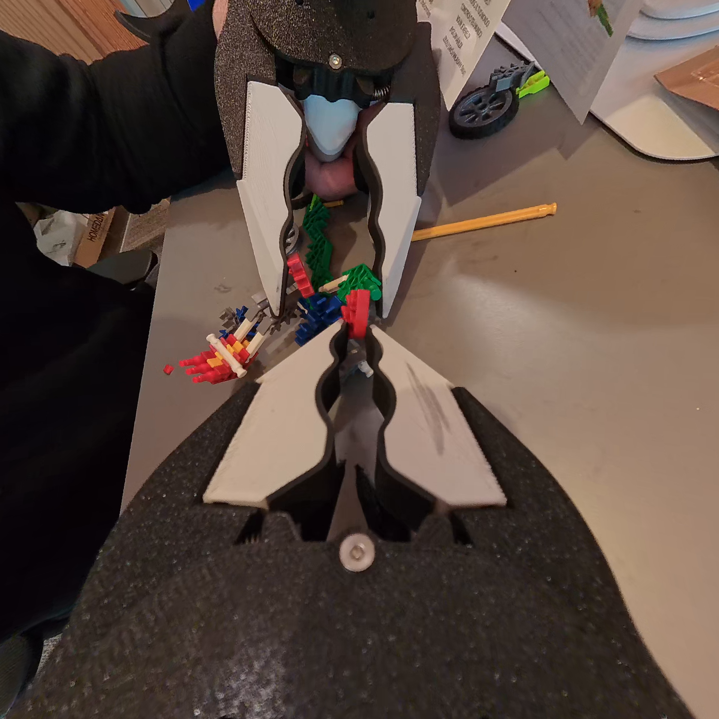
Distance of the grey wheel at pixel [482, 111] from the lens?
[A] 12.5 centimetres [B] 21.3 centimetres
[B]
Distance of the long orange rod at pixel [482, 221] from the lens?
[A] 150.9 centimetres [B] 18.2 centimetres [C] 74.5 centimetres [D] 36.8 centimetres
[B]
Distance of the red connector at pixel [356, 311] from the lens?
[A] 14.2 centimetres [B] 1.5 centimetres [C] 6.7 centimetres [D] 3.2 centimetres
[A]
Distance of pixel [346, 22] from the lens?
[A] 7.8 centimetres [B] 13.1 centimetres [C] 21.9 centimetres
[B]
